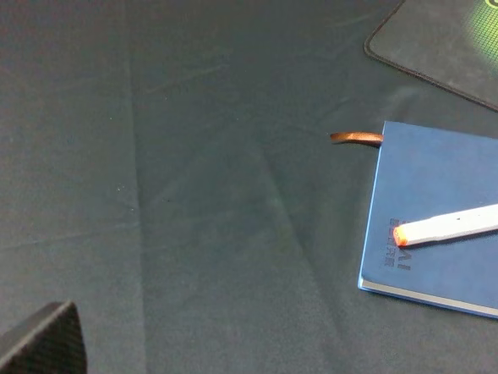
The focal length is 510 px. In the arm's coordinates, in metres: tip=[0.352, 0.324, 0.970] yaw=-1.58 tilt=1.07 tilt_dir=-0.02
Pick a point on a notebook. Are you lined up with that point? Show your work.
Notebook: pixel (456, 186)
Where the gripper would land, going straight down: below the picture
Error right in the picture: about 0.144 m
Error up in the picture: about 0.204 m
Picture right, in the arm's axes = (cos(yaw), sin(yaw)) = (cos(-1.58), sin(-1.58)) = (-0.009, -1.000)
Picture up, in the arm's axes = (-sin(yaw), cos(yaw)) = (1.000, -0.009)
Move = error right * picture right + error up * picture up = 0.144 * (-0.009, -1.000) + 0.204 * (1.000, -0.009) = (0.203, -0.146) m
New position = tip + move = (0.352, 0.324) + (0.203, -0.146) = (0.555, 0.178) m
Distance to move = sqrt(0.203^2 + (-0.146)^2) = 0.250 m
Lined up (within 0.02 m)? 0.250 >= 0.02, so no
